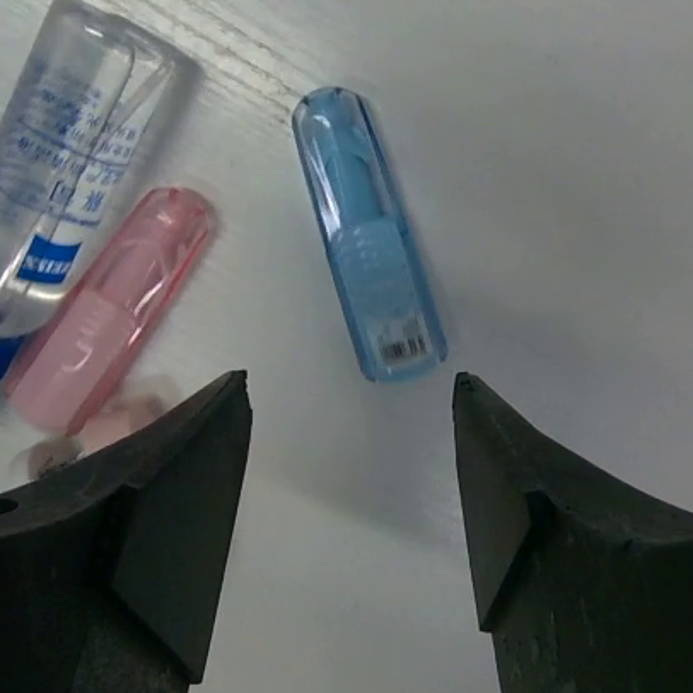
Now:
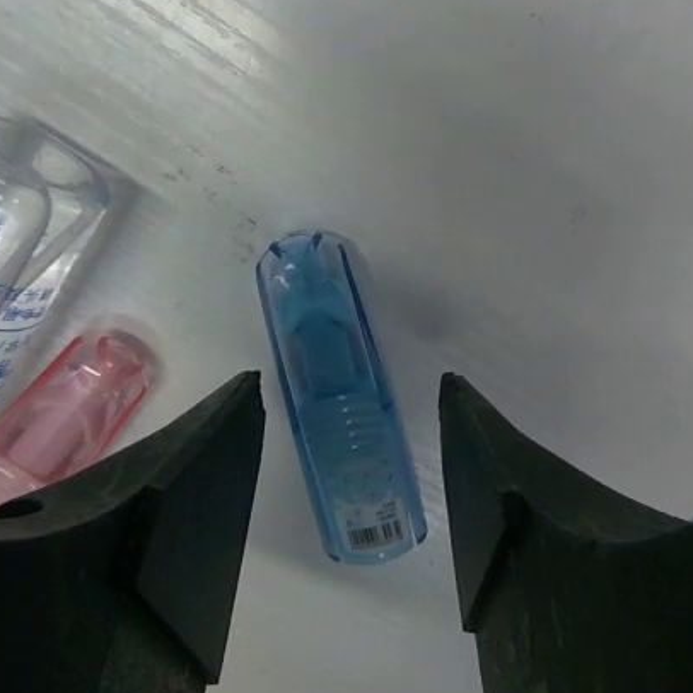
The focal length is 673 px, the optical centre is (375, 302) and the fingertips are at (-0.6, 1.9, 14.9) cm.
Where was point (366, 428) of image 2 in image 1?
[388, 252]
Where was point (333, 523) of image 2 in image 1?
[366, 340]
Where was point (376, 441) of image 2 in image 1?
[397, 263]
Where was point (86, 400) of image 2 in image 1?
[162, 239]
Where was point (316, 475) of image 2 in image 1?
[349, 293]
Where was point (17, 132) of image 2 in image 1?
[108, 16]
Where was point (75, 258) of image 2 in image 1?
[153, 108]
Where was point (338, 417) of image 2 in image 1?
[364, 242]
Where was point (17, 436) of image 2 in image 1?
[108, 274]
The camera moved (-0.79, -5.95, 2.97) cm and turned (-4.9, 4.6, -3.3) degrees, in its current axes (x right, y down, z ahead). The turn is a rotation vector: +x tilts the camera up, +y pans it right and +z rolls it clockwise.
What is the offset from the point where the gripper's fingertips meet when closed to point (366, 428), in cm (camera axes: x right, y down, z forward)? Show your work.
Match in image 1: (388, 252)
Lens distortion: small
With the camera's turn undone = (388, 252) rotated by (4.9, -4.6, 3.3) degrees = (338, 193)
Disparity in y = 193 - 428 = -235 px
Pixels from centre = 193 - 302 = -109 px
Depth = (focal length × move down - pixels from centre × move ahead) / disparity = (673 × (-5.95) - (-109) × 2.97) / (-235) = (-4004.35 - (-323.73)) / (-235) = -3680.62 / (-235) = 15.7 cm
Right of the camera = (x - centre x) × depth / focal length = (366 - 375) × 15.7 / 673 = -0.2 cm
Down from the camera = (y - centre y) × depth / focal length = (428 - 302) × 15.7 / 673 = 2.9 cm
Offset = (right, down, depth) - fingertips = (-0.2, 2.9, 15.7) - (-0.6, 1.9, 14.9) = (0.4, 1.0, 0.8) cm
Between the fingers? maybe
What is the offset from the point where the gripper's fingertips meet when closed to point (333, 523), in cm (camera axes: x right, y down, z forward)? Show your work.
Match in image 1: (366, 340)
Lens distortion: small
With the camera's turn undone = (366, 340) rotated by (4.9, -4.6, 3.3) degrees = (311, 280)
Disparity in y = 280 - 523 = -243 px
Pixels from centre = 280 - 302 = -22 px
Depth = (focal length × move down - pixels from centre × move ahead) / disparity = (673 × (-5.95) - (-22) × 2.97) / (-243) = (-4004.35 - (-65.34)) / (-243) = -3939.01 / (-243) = 16.2 cm
Right of the camera = (x - centre x) × depth / focal length = (333 - 375) × 16.2 / 673 = -1.0 cm
Down from the camera = (y - centre y) × depth / focal length = (523 - 302) × 16.2 / 673 = 5.3 cm
Offset = (right, down, depth) - fingertips = (-1.0, 5.3, 16.2) - (-0.6, 1.9, 14.9) = (-0.4, 3.4, 1.3) cm
Between the fingers? no
